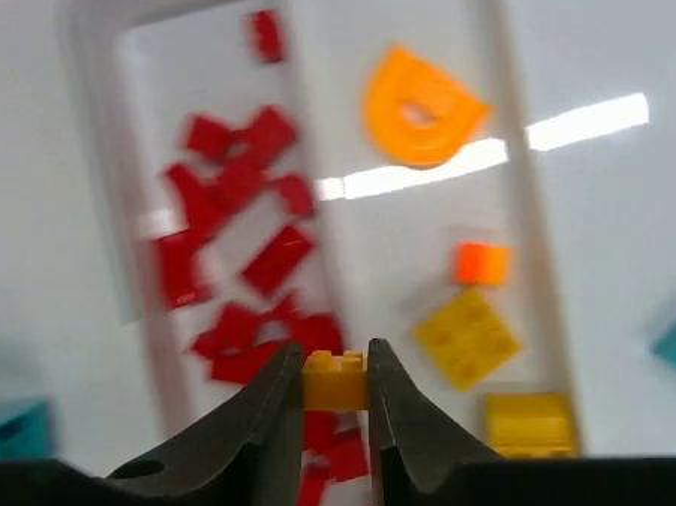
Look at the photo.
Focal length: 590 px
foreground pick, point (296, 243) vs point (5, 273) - point (296, 243)
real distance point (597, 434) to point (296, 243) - 15 centimeters
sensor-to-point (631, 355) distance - 24 centimeters
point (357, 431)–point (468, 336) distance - 6 centimeters
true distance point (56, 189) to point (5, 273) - 5 centimeters
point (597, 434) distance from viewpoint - 24 centimeters
